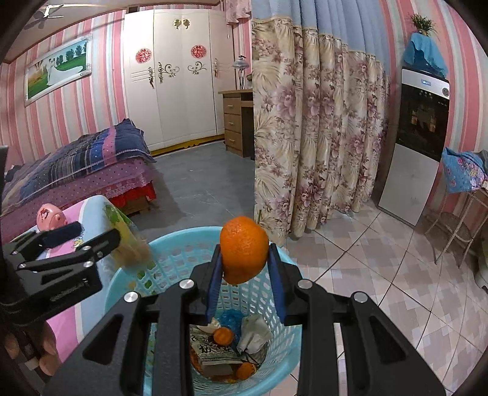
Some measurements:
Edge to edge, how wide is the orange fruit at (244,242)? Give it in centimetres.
2.9 cm
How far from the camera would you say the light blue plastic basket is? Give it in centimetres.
27.8 cm
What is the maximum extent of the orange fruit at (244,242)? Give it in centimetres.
4.2 cm
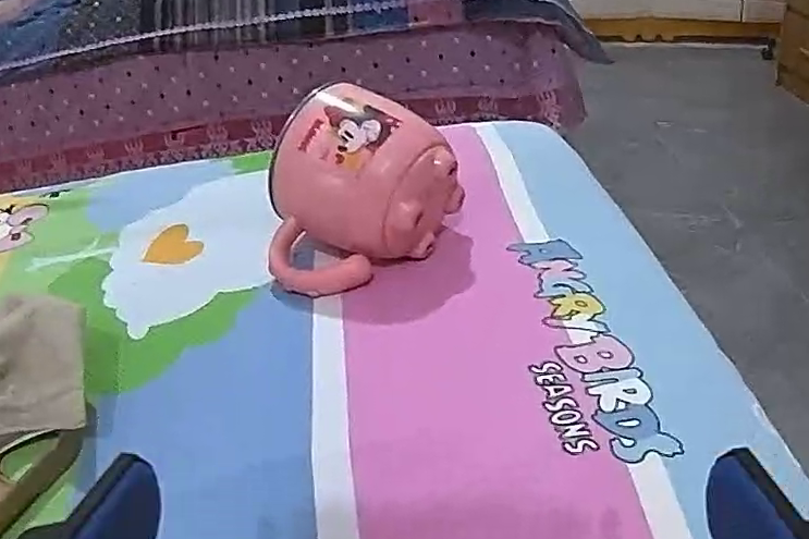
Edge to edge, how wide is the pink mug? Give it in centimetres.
9.0 cm
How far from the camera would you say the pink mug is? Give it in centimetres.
29.2 cm
